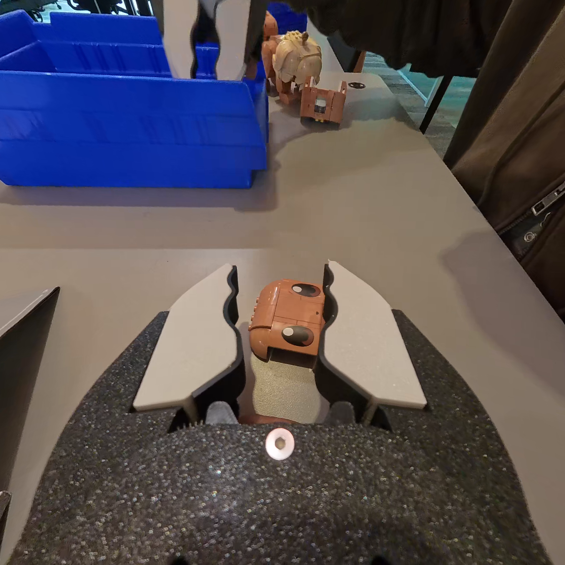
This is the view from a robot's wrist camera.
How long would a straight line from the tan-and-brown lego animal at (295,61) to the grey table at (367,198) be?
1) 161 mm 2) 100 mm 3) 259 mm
3
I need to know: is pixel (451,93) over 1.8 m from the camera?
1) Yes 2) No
1
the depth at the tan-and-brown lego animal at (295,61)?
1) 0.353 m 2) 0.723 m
1
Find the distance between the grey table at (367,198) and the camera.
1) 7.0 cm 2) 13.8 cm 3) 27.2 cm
3
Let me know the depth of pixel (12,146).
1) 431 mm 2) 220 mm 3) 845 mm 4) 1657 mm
2
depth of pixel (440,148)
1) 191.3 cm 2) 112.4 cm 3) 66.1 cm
1
